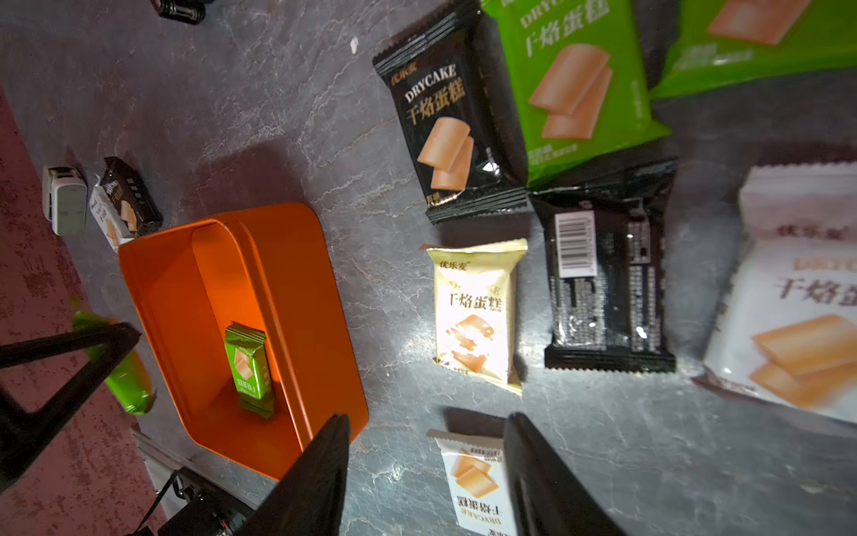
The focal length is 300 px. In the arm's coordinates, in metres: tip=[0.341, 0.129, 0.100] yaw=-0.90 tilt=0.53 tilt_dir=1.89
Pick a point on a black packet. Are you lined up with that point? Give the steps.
Black packet: at (602, 218)
Spot straight below the gripper: (494, 328)
Error right in the image: about 0.040 m
Error up in the image: about 0.057 m
Image right, in the arm's axes = (cos(yaw), sin(yaw)) = (cos(-0.90), sin(-0.90)) = (0.622, -0.783)
Image up, in the arm's axes = (-sin(yaw), cos(yaw)) = (0.783, 0.622)
Move = error right * image right + error up * image up = 0.040 * (0.622, -0.783) + 0.057 * (0.783, 0.622) = (0.070, 0.004) m
Target = tip + move = (0.341, 0.129) + (0.070, 0.004) = (0.411, 0.133) m
Length of the move = sqrt(0.070^2 + 0.004^2) = 0.070 m
Lined up (within 0.02 m)? 0.070 >= 0.02, so no
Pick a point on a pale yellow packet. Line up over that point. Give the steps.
Pale yellow packet: at (474, 282)
Spot straight below the gripper: (494, 328)
Error right in the image: about -0.013 m
Error up in the image: about 0.023 m
Image right, in the arm's axes = (cos(yaw), sin(yaw)) = (cos(-0.90), sin(-0.90)) = (0.622, -0.783)
Image up, in the arm's axes = (-sin(yaw), cos(yaw)) = (0.783, 0.622)
Move = error right * image right + error up * image up = -0.013 * (0.622, -0.783) + 0.023 * (0.783, 0.622) = (0.010, 0.024) m
Target = tip + move = (0.341, 0.129) + (0.010, 0.024) = (0.351, 0.153) m
Length of the move = sqrt(0.010^2 + 0.024^2) = 0.026 m
Lined up before the move (within 0.02 m)? 0.026 >= 0.02, so no
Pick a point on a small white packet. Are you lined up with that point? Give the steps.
Small white packet: at (474, 456)
Spot straight below the gripper: (494, 328)
Error right in the image: about -0.007 m
Error up in the image: about -0.086 m
Image right, in the arm's axes = (cos(yaw), sin(yaw)) = (cos(-0.90), sin(-0.90)) = (0.622, -0.783)
Image up, in the arm's axes = (-sin(yaw), cos(yaw)) = (0.783, 0.622)
Move = error right * image right + error up * image up = -0.007 * (0.622, -0.783) + (-0.086) * (0.783, 0.622) = (-0.072, -0.048) m
Target = tip + move = (0.341, 0.129) + (-0.072, -0.048) = (0.269, 0.081) m
Length of the move = sqrt((-0.072)^2 + (-0.048)^2) = 0.087 m
Lined up (within 0.02 m)? 0.087 >= 0.02, so no
